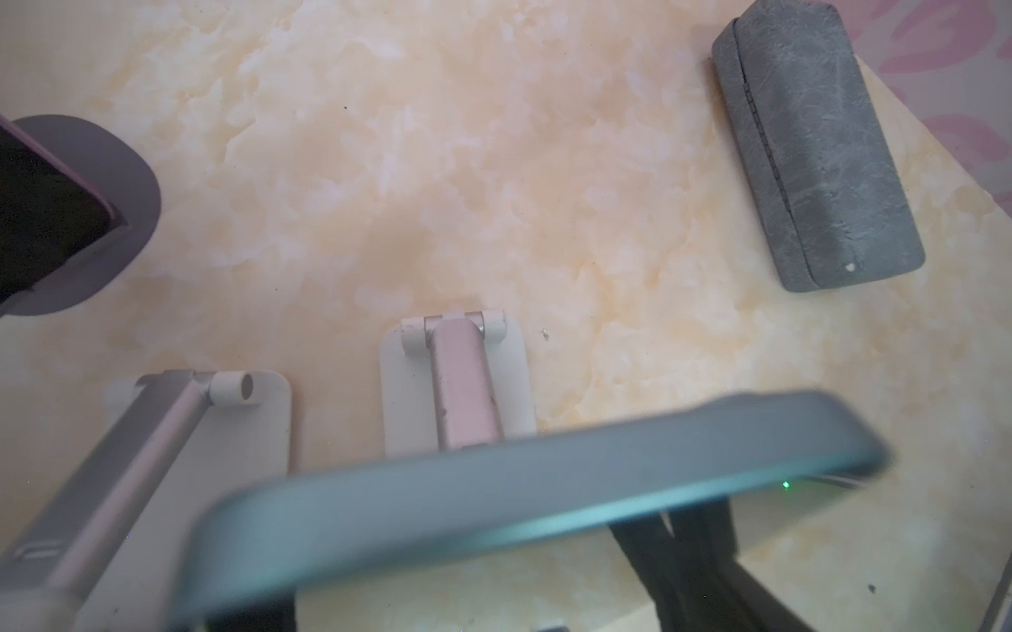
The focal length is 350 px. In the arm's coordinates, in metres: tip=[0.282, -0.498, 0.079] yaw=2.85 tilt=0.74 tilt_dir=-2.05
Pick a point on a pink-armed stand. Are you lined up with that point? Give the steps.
Pink-armed stand: at (465, 383)
Spot straight below the gripper: (465, 477)
Offset right in the picture ~ -0.004 m
Offset up in the picture ~ 0.035 m
Picture right, in the arm's axes = (cos(yaw), sin(yaw)) = (cos(2.85), sin(2.85)) = (-0.958, 0.287)
Picture up, in the arm's axes = (-sin(yaw), cos(yaw)) = (-0.287, -0.958)
Move = offset right * picture right + offset up * picture up = -0.004 * (-0.958, 0.287) + 0.035 * (-0.287, -0.958) = (-0.006, -0.035) m
Goal = tip + move = (0.282, -0.498) + (-0.006, -0.035) = (0.276, -0.533) m
Length of the move = sqrt((-0.006)**2 + (-0.035)**2) = 0.036 m
Lined up (within 0.02 m)? 0.036 >= 0.02, so no
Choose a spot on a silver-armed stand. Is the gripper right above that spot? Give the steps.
Silver-armed stand: at (158, 427)
Spot straight below the gripper: (465, 477)
Offset right in the picture ~ -0.101 m
Offset up in the picture ~ 0.023 m
Picture right, in the arm's axes = (cos(yaw), sin(yaw)) = (cos(2.85), sin(2.85)) = (-0.958, 0.287)
Picture up, in the arm's axes = (-sin(yaw), cos(yaw)) = (-0.287, -0.958)
Move = offset right * picture right + offset up * picture up = -0.101 * (-0.958, 0.287) + 0.023 * (-0.287, -0.958) = (0.090, -0.051) m
Goal = tip + move = (0.282, -0.498) + (0.090, -0.051) = (0.372, -0.549) m
Length of the move = sqrt(0.090**2 + (-0.051)**2) = 0.103 m
Lined up (within 0.02 m)? 0.103 >= 0.02, so no
